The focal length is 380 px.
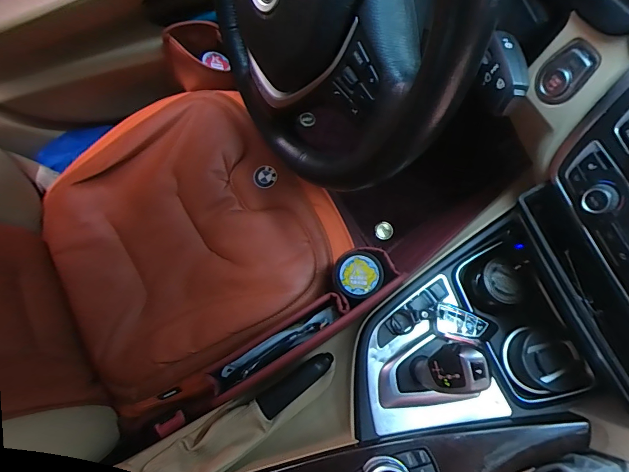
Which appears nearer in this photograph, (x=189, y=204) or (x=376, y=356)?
(x=376, y=356)

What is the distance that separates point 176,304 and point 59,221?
0.296 m

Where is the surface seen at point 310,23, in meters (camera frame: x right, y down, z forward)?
(-0.003, -0.158, 0.283)

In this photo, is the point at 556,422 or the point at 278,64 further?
the point at 556,422

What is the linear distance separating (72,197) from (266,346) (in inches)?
18.14

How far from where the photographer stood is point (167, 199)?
0.687 meters

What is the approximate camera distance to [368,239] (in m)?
0.878

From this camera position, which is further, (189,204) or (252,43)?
(189,204)

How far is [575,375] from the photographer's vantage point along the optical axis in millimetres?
467

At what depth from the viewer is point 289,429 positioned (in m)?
0.536

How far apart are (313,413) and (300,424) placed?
0.076ft

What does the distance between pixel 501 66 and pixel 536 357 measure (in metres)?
0.356

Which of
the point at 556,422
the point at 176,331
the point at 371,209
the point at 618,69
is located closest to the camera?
the point at 618,69

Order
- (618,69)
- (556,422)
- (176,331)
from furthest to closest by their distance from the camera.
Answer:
(176,331), (556,422), (618,69)

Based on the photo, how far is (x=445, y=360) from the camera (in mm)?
408

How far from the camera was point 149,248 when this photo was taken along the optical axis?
0.678 m

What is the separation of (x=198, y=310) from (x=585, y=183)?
530mm

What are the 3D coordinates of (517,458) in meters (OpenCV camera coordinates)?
(0.238, 0.261, 0.446)

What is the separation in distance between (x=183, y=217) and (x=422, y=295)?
0.418 meters

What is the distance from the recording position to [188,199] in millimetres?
665

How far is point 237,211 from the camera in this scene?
632mm

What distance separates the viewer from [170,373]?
23.19 inches

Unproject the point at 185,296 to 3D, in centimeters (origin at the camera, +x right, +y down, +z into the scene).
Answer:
(-21.2, 10.0, 62.9)
